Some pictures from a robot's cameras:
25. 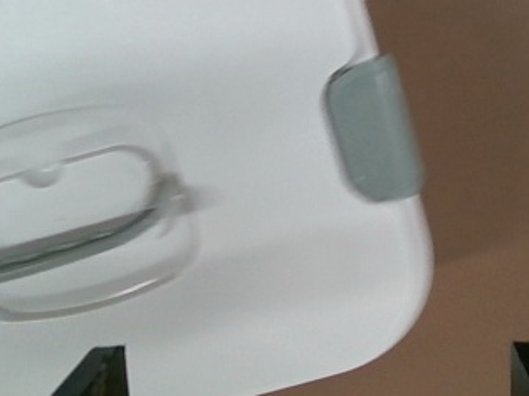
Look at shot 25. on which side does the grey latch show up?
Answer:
Right.
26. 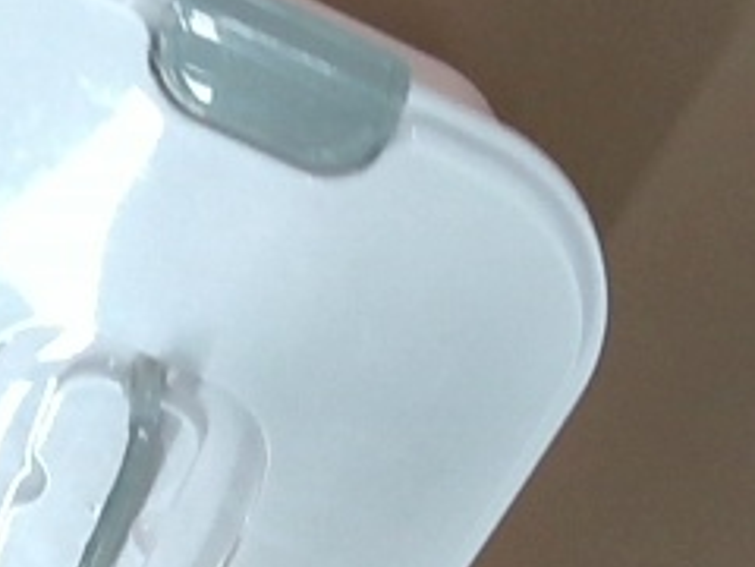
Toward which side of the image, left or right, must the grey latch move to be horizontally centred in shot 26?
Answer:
Right.
